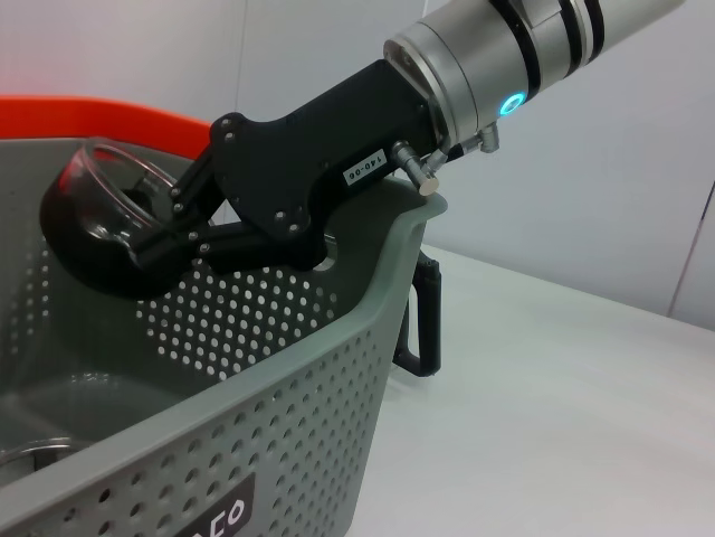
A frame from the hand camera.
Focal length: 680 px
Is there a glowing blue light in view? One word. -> Yes
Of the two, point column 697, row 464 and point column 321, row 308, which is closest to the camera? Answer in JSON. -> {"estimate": "point column 321, row 308"}
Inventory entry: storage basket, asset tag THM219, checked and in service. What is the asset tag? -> The asset tag is THM219.
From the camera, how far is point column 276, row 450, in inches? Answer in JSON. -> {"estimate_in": 9.6}
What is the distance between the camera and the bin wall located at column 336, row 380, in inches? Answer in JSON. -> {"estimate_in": 10.8}
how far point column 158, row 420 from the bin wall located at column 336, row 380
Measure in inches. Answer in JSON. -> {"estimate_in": 4.1}
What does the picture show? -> A silver robot arm with a black gripper reaches into a grey perforated basket on a white surface, holding a rounded, transparent object.
